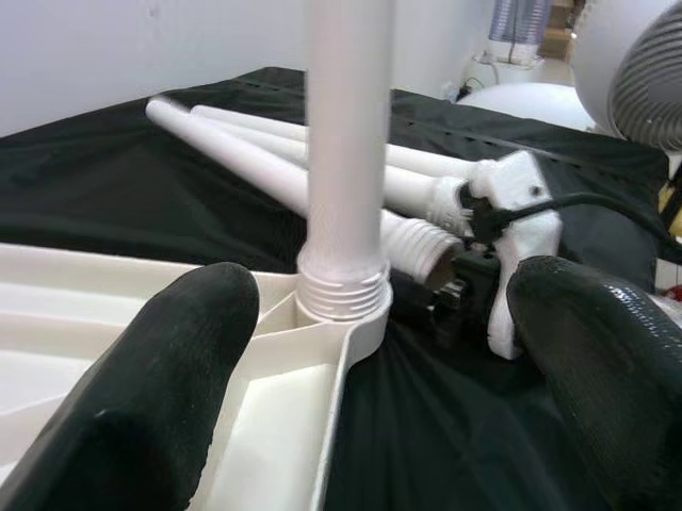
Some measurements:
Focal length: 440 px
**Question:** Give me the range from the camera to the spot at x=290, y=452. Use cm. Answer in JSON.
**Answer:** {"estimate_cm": 18.5}

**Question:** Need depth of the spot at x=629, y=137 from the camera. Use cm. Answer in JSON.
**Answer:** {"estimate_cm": 57.7}

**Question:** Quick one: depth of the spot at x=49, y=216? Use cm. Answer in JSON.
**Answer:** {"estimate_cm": 38.9}

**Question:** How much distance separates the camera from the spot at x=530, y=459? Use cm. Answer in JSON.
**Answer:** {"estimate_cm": 18.5}

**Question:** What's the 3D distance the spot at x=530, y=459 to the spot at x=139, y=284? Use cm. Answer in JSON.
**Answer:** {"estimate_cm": 23.7}

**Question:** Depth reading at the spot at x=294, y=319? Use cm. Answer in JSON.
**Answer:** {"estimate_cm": 23.1}

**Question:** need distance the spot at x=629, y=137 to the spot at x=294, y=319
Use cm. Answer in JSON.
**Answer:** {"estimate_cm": 56.7}

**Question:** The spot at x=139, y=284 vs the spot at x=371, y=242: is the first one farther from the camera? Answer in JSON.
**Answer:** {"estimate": true}

